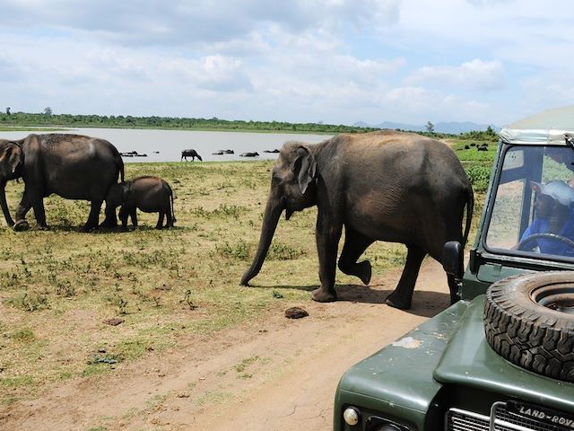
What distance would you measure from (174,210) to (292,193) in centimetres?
939

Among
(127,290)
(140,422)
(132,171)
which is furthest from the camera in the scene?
(132,171)

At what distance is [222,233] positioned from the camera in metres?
13.7

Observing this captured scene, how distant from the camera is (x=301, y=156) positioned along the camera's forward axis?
8674mm

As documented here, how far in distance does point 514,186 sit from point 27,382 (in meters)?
4.74

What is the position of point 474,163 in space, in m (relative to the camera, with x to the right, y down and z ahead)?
(9.48, -2.60, 30.96)

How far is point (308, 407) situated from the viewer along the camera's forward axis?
5.35m

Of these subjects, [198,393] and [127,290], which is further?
[127,290]

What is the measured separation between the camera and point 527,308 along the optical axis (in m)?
2.74

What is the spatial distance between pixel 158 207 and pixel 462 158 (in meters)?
25.1

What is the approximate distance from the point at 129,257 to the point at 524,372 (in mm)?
9113

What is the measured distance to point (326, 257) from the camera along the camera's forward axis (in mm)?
8694

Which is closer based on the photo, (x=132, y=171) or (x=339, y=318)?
(x=339, y=318)

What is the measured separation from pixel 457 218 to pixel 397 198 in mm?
783

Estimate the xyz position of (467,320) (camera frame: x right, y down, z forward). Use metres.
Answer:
(1.02, 0.59, 3.46)

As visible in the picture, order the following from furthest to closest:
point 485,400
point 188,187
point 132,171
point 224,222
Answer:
point 132,171 → point 188,187 → point 224,222 → point 485,400

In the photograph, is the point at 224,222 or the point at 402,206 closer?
the point at 402,206

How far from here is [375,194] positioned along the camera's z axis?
7981 millimetres

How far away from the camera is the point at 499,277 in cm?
390

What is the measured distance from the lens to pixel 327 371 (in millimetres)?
6128

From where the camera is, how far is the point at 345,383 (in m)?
2.91

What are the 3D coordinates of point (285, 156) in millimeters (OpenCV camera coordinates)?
(-18, -839, 8827)

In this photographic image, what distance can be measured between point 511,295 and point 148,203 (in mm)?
12730
